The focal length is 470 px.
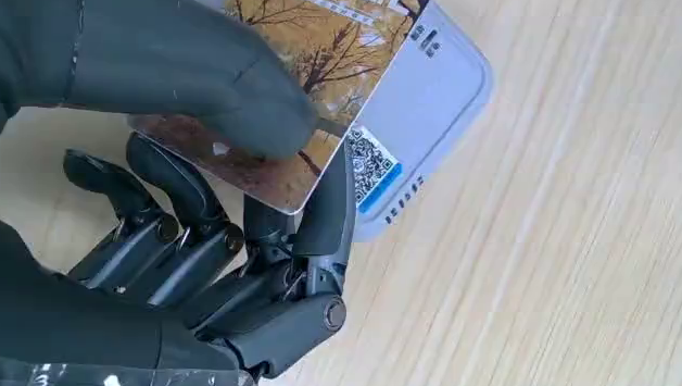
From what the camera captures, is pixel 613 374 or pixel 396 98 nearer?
pixel 396 98

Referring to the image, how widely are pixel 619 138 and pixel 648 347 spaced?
11.0cm

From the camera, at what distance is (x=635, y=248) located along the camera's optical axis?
246 millimetres

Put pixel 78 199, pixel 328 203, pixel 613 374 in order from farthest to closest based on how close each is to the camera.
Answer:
pixel 613 374 → pixel 78 199 → pixel 328 203

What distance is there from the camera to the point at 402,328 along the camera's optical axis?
212mm

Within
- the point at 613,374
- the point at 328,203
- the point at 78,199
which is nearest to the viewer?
the point at 328,203

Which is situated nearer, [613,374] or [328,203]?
[328,203]

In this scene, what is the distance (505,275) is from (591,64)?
4.25 inches

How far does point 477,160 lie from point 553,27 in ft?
0.236

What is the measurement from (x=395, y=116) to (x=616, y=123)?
129mm

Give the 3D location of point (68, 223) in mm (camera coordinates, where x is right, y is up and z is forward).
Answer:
(-105, -12, 173)

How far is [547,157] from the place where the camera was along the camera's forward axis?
230 mm

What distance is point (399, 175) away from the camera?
179 mm

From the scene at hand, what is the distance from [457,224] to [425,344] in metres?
0.057

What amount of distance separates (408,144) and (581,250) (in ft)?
0.388

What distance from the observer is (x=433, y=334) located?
217 millimetres

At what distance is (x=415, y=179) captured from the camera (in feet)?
0.599

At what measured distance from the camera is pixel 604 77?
236 mm

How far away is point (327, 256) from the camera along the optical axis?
124 mm

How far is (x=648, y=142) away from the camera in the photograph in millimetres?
244

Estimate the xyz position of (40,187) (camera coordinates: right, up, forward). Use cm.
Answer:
(-11.4, 0.2, 16.9)

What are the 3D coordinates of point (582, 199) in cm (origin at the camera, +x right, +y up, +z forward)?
(11.6, -0.3, 23.6)
